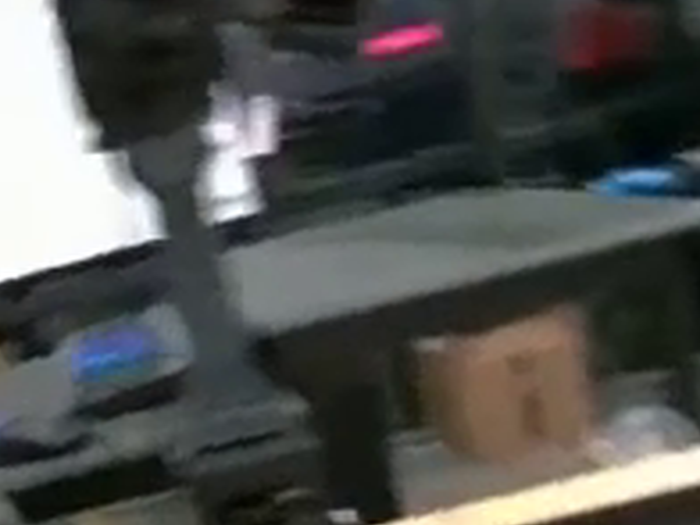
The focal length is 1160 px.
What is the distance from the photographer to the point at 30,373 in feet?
4.931

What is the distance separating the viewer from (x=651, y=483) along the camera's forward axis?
35.80 inches

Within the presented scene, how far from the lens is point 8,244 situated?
3.383 m

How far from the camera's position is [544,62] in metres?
3.767

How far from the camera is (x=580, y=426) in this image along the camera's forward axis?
371.1 centimetres

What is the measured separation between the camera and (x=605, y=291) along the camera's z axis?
121.2 cm

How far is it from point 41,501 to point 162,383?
0.202 meters

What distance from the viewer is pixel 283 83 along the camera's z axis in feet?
4.926

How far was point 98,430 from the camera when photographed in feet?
3.806

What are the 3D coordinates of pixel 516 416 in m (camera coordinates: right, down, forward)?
(0.481, 0.473, 3.659)

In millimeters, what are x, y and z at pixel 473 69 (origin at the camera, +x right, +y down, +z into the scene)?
(159, -266, 1746)

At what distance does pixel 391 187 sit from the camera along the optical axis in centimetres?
361.8

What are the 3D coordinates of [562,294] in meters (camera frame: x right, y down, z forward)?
(0.198, 0.035, 1.202)
